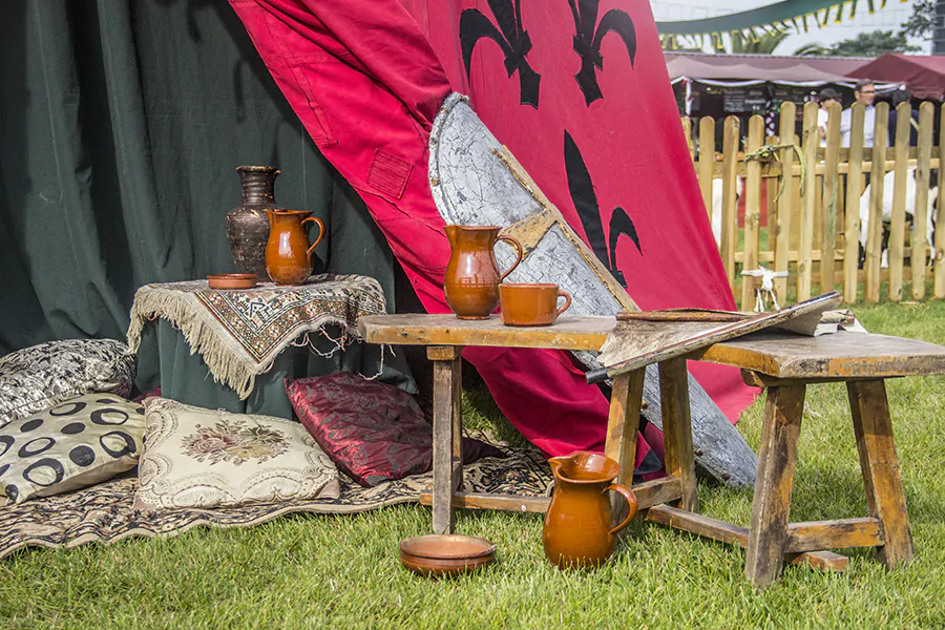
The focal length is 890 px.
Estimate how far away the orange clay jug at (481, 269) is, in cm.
246.3
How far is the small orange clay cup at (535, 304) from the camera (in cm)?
233.8
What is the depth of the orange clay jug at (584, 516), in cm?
216.8
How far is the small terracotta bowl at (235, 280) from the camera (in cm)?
316.0
